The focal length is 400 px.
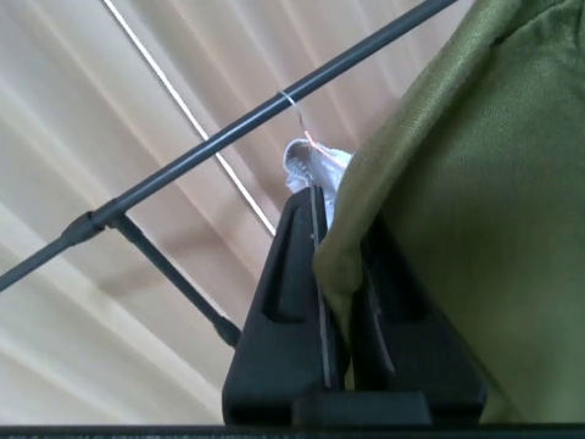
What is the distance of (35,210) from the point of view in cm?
79.2

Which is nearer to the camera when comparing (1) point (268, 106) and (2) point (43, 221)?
(1) point (268, 106)

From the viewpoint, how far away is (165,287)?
0.948m

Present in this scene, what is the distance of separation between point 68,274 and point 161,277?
0.632 ft

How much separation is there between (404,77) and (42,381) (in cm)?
113.5

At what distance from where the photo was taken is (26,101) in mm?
699

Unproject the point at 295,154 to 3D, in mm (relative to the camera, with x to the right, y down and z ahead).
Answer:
(2, -98, 605)

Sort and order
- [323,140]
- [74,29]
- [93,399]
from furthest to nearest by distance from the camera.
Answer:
[93,399] → [323,140] → [74,29]

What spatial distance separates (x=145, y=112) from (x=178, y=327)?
21.21 inches

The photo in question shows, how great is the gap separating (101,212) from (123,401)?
2.642 ft

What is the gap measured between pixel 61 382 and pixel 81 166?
608mm

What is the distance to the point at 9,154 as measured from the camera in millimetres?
735

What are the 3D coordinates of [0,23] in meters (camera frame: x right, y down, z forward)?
(-0.470, -0.315, 0.643)

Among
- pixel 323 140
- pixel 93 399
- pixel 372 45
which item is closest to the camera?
pixel 372 45

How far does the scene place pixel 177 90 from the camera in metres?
0.757

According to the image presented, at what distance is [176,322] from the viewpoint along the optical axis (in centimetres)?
100.3

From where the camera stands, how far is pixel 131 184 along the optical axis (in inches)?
32.01

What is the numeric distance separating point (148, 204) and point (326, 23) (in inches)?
19.81

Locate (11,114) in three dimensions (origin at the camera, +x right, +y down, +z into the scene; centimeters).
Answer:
(-49.7, -18.6, 70.5)

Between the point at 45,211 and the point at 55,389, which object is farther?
the point at 55,389

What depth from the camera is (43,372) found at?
997 mm

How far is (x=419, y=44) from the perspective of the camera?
31.88 inches

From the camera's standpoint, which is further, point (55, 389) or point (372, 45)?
point (55, 389)
